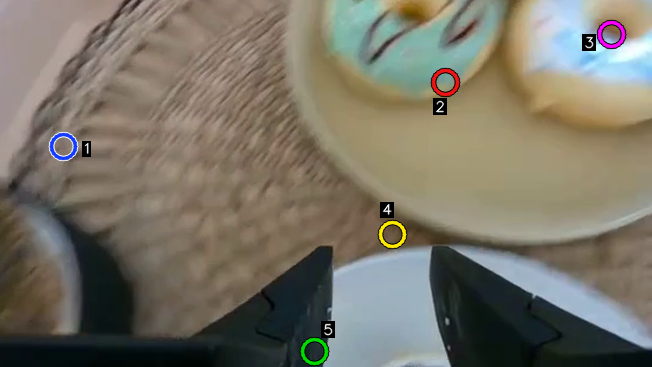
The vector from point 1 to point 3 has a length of 27.5 centimeters.
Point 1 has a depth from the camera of 21.0 centimeters.
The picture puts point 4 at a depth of 17.8 centimeters.
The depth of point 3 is 16.7 centimeters.
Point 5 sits 8.2 centimeters from the camera.
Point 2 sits 17.2 centimeters from the camera.
